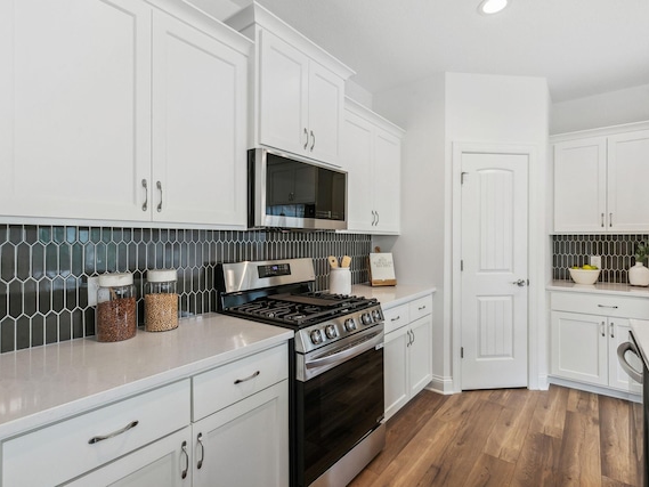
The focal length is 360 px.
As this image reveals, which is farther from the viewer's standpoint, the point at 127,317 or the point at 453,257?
the point at 453,257

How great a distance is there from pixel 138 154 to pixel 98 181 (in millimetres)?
185

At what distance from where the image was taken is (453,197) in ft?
10.1

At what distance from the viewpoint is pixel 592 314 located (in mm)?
3012

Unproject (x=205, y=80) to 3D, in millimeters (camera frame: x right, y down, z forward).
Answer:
(-534, -734, 1602)

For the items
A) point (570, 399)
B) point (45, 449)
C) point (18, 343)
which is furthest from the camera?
point (570, 399)

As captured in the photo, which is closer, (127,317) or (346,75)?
(127,317)

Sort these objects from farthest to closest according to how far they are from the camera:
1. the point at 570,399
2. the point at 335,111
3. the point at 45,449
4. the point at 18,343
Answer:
1. the point at 570,399
2. the point at 335,111
3. the point at 18,343
4. the point at 45,449

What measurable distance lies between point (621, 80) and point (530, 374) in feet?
8.97

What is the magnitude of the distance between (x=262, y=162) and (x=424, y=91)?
207 cm

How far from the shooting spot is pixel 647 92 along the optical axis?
3.24 metres

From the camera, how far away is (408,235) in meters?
3.26

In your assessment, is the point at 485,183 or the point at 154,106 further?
the point at 485,183

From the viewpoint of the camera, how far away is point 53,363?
1.17 m

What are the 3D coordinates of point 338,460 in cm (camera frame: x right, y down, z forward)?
(7, 107, 176)

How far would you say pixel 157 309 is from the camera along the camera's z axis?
1549 mm

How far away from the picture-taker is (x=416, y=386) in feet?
9.12

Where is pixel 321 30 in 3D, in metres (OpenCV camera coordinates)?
(-0.02, -1.47, 2.45)

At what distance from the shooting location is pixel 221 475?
4.24ft

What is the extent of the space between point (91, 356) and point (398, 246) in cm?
260

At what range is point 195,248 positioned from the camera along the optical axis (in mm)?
1877

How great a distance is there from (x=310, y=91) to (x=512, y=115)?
6.55 feet

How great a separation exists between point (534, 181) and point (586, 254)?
3.67 ft
